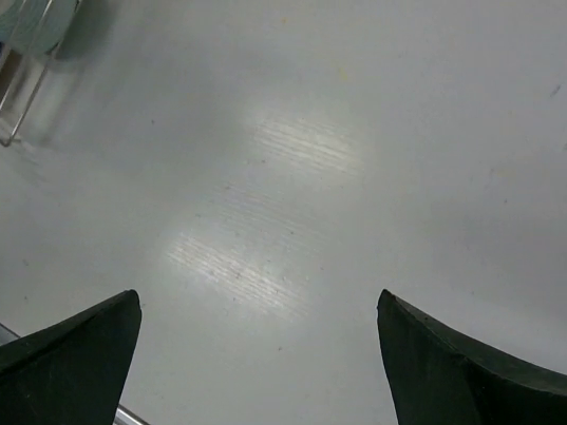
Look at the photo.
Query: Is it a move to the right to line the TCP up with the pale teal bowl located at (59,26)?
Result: Nope.
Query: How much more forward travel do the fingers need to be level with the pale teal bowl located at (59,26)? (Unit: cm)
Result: 33.0
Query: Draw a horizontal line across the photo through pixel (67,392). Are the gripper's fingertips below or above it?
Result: Above.
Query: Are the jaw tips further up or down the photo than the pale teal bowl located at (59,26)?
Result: Down.
